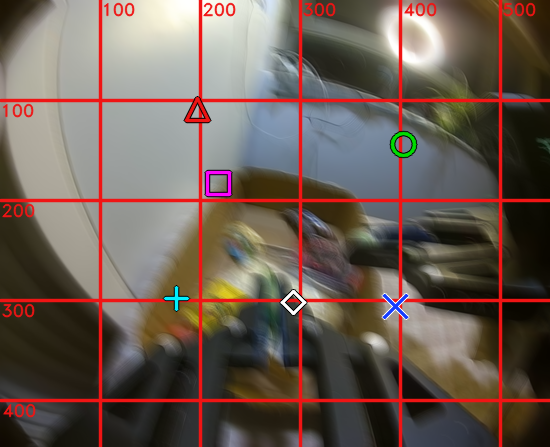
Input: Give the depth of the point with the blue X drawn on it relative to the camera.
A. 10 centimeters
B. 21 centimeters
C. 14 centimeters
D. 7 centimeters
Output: B.
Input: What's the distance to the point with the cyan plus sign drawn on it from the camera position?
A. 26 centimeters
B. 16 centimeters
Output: B.
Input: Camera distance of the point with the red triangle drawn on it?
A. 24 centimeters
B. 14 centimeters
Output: A.
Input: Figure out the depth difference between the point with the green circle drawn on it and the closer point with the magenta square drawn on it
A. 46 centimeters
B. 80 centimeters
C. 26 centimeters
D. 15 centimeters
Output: D.
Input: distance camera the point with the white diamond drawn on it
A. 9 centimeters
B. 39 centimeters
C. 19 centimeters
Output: A.
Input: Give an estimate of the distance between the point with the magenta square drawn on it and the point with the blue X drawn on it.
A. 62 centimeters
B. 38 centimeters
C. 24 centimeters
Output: B.
